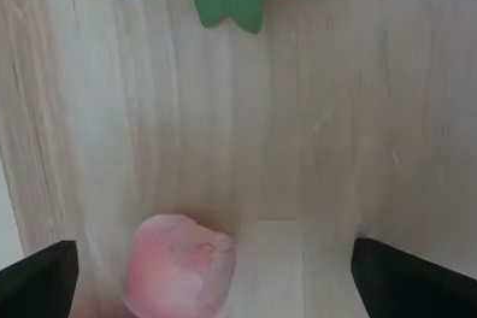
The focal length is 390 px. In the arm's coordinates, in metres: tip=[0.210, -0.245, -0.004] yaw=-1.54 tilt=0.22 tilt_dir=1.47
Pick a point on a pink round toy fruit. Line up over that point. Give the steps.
Pink round toy fruit: pixel (182, 261)
Where the gripper would land: (219, 261)
Gap right in the image ≈ -0.009 m
Gap up in the image ≈ 0.003 m
Image right, in the arm's axes = (cos(yaw), sin(yaw)) = (cos(-1.54), sin(-1.54)) = (0.031, -1.000)
Image up, in the arm's axes = (-sin(yaw), cos(yaw)) = (1.000, 0.031)
Move = gap right × image right + gap up × image up = -0.009 × (0.031, -1.000) + 0.003 × (1.000, 0.031) = (0.003, 0.009) m
New position = tip + move = (0.210, -0.245) + (0.003, 0.009) = (0.213, -0.236) m
Length of the move = √(0.003² + 0.009²) = 0.009 m
Lined up already (within 0.02 m)? 0.009 < 0.02, so yes
